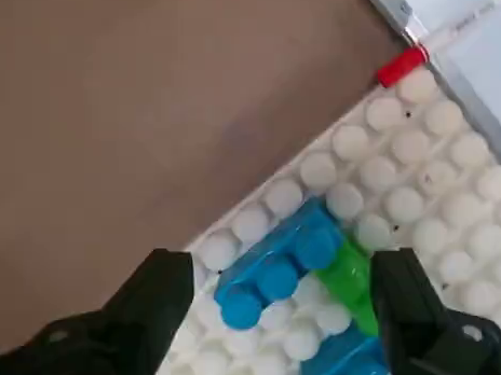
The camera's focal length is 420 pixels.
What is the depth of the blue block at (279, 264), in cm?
27.0
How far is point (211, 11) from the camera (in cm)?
32.6
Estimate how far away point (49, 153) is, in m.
0.33
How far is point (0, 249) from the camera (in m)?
0.34
